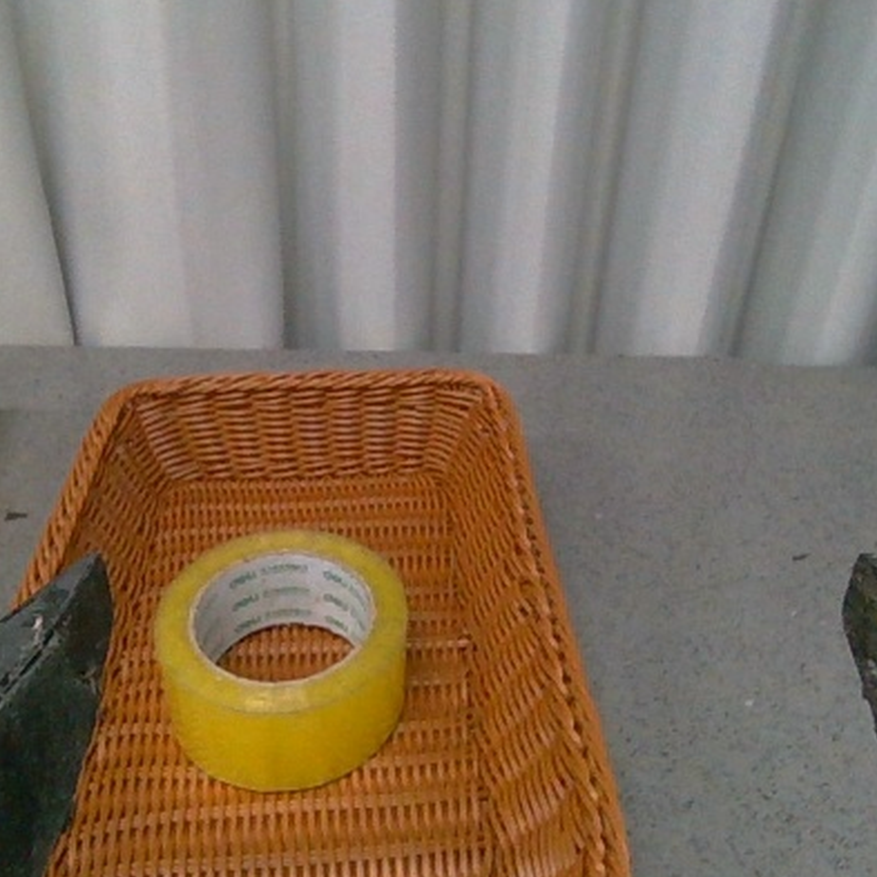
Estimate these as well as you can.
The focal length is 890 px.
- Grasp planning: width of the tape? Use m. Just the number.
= 0.100
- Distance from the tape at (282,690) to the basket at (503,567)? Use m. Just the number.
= 0.132
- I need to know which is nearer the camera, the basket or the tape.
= tape
